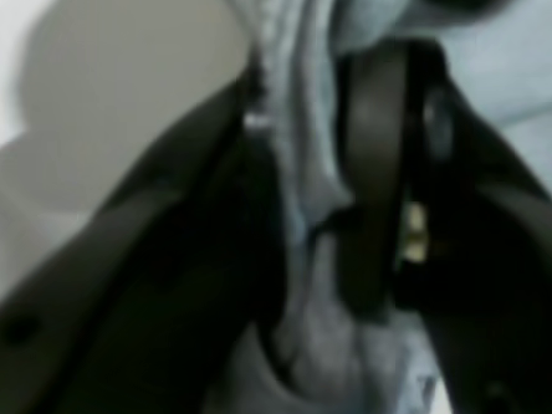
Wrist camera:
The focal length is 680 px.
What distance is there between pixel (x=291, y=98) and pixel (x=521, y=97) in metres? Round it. Somewhere around 0.15 m.
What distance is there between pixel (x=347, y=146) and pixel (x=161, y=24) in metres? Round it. Somewhere around 0.10 m.
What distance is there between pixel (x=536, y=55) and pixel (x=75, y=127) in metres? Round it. Somewhere around 0.15 m.
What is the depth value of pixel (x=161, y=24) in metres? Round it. Looks like 0.18 m.
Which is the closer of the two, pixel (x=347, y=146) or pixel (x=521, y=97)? It's pixel (x=347, y=146).
